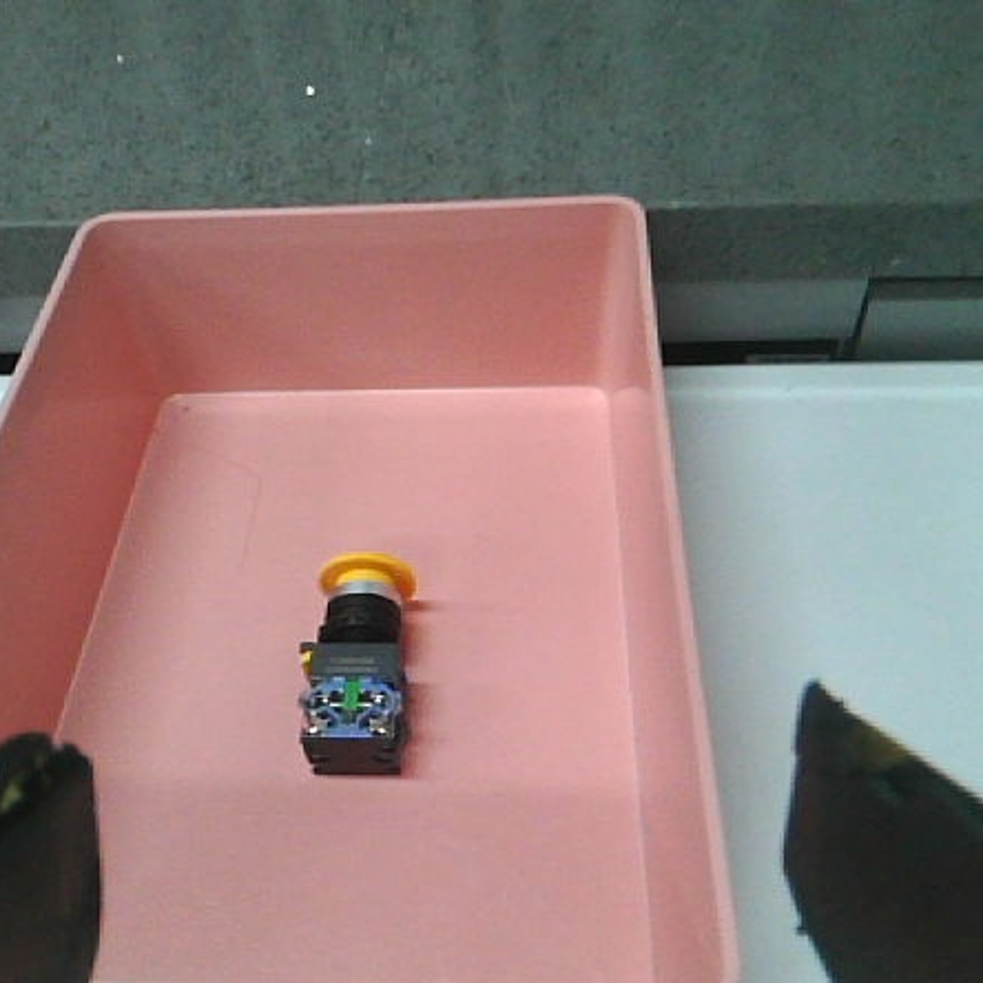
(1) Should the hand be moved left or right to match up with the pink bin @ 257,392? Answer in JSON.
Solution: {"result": "left"}
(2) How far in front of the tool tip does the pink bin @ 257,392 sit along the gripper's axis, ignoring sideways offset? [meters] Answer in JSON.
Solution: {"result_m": 0.422}
